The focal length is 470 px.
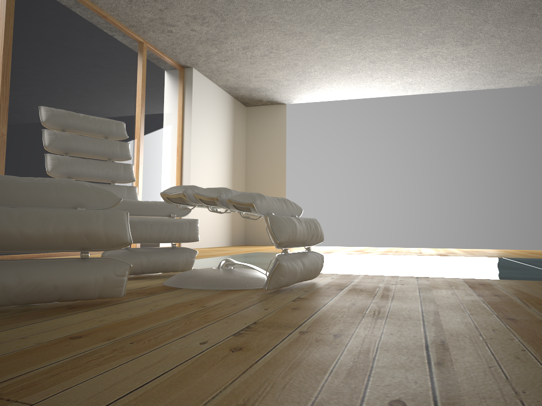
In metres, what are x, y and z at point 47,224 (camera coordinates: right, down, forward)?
(-0.66, 0.11, 1.37)

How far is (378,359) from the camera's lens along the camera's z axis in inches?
34.1

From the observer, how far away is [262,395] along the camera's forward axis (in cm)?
67

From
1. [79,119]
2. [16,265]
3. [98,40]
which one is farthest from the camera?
[98,40]

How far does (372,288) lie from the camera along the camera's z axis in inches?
77.0

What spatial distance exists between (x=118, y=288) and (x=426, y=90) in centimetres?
675

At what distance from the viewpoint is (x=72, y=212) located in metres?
1.44

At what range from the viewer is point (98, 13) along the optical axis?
471 centimetres

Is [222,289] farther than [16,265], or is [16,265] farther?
[222,289]

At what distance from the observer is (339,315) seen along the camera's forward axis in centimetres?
132

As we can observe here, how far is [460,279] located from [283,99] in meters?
5.85

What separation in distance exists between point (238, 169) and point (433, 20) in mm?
4036

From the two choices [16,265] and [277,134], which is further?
[277,134]

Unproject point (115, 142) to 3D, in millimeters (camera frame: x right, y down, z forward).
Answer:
(-998, -299, 3014)

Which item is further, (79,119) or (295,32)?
(295,32)

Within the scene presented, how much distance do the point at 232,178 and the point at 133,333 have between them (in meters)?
6.63

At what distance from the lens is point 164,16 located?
485cm

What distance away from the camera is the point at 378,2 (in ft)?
14.9

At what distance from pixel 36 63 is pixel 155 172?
79.9 inches

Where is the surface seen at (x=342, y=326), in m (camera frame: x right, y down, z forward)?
(0.18, 0.34, 1.17)

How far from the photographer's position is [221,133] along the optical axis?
23.8 ft

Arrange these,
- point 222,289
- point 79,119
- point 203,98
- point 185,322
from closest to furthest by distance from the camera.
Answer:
point 185,322
point 222,289
point 79,119
point 203,98

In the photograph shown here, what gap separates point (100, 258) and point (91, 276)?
0.08 meters
